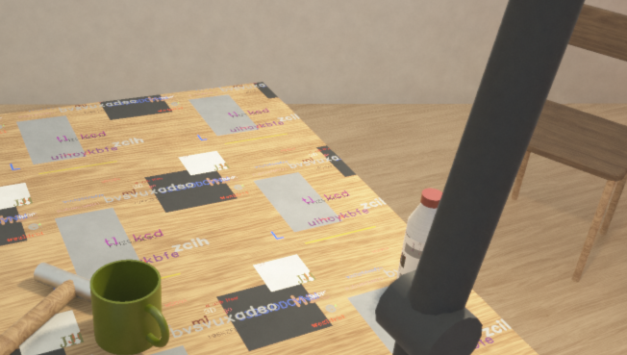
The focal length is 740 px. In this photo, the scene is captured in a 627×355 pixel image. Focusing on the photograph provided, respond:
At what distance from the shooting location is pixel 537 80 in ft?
1.898

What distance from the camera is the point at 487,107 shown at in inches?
23.62

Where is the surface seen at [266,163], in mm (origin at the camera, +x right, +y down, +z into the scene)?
(-83, -26, 1320)

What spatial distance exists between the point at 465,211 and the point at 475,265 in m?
0.059

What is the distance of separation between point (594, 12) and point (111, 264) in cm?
221.9

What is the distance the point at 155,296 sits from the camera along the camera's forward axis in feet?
2.900

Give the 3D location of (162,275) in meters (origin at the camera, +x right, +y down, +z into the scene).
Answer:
(-0.211, 0.137, 1.033)

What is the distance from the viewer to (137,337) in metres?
0.891

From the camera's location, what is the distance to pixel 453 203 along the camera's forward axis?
640 millimetres

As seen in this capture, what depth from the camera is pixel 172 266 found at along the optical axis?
1.051 meters

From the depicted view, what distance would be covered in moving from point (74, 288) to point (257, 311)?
238 mm

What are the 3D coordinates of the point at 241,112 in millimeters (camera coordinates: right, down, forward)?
(-142, -130, 1479)

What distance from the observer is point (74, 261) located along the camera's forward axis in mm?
1043

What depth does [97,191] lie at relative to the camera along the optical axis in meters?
1.194

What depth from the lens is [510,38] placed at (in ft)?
1.887
